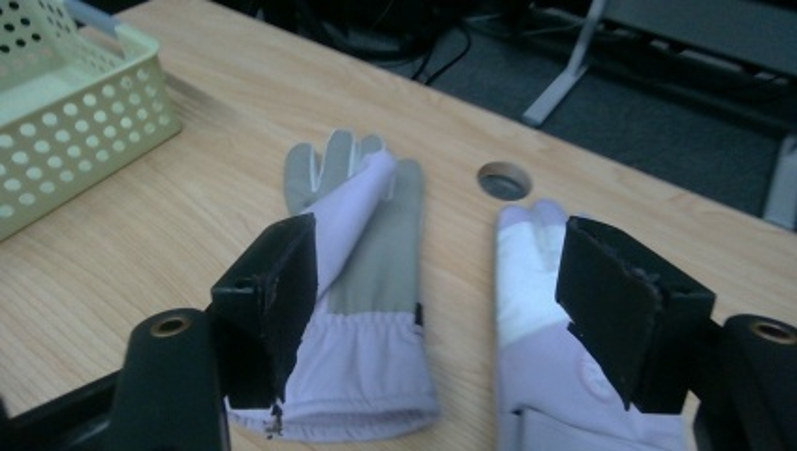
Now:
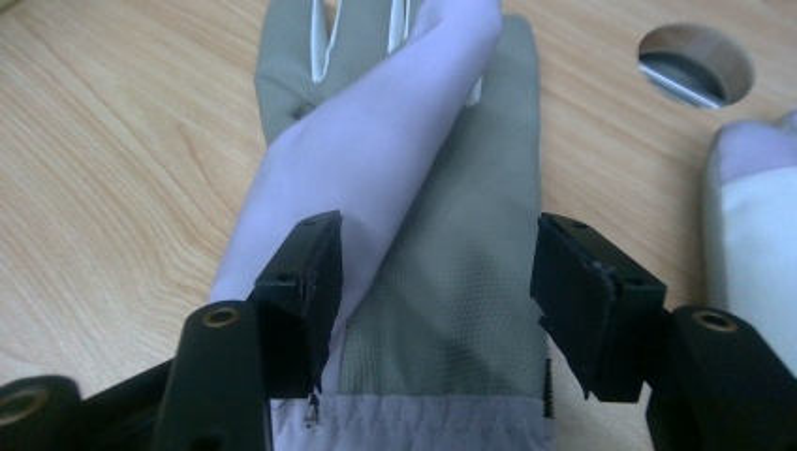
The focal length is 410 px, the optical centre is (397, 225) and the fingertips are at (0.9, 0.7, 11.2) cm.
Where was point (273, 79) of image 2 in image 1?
[294, 190]
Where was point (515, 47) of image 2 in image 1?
[410, 174]
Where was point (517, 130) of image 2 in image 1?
[409, 211]
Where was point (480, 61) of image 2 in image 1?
[386, 181]
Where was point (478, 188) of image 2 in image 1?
[388, 234]
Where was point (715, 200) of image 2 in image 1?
[496, 238]
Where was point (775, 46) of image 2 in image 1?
[544, 172]
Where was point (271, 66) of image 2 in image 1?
[292, 184]
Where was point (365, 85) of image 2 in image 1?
[338, 191]
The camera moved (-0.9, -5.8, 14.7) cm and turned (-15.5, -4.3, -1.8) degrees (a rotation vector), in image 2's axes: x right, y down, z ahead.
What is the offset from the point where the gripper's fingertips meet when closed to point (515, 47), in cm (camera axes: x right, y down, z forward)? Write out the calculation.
Match in image 1: (410, 174)
Lens distortion: small
Without the rotation = (410, 174) rotated by (15.5, 4.3, 1.8) degrees = (447, 55)
Shift in x = 447 - 515 = -68 px
Pixels from centre = 447 - 397 = 50 px
Depth = (focal length · move right - pixels from centre · move ahead) / shift = (410 · (-0.9) - 50 · 14.7) / (-68) = (-369 - 735) / (-68) = -1104 / (-68) = 16.2 cm
Right of the camera = (x - centre x) · depth / focal length = (515 - 397) · 16.2 / 410 = 4.7 cm
Down from the camera = (y - centre y) · depth / focal length = (47 - 225) · 16.2 / 410 = -7.0 cm
Offset = (right, down, depth) - fingertips = (4.7, -7.0, 16.2) - (0.9, 0.7, 11.2) = (3.8, -7.7, 5.0) cm
Between the fingers? no
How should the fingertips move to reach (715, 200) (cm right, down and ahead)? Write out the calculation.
Match in image 1: (496, 238)
Lens distortion: small
Without the rotation = (496, 238) rotated by (15.5, 4.3, 1.8) degrees = (534, 128)
Shift in x = 534 - 715 = -181 px
Pixels from centre = 534 - 397 = 137 px
Depth = (focal length · move right - pixels from centre · move ahead) / shift = (410 · (-0.9) - 137 · 14.7) / (-181) = (-369 - 2013.9) / (-181) = -2382.9 / (-181) = 13.2 cm
Right of the camera = (x - centre x) · depth / focal length = (715 - 397) · 13.2 / 410 = 10.2 cm
Down from the camera = (y - centre y) · depth / focal length = (200 - 225) · 13.2 / 410 = -0.8 cm
Offset = (right, down, depth) - fingertips = (10.2, -0.8, 13.2) - (0.9, 0.7, 11.2) = (9.3, -1.5, 2.0) cm
Between the fingers? no
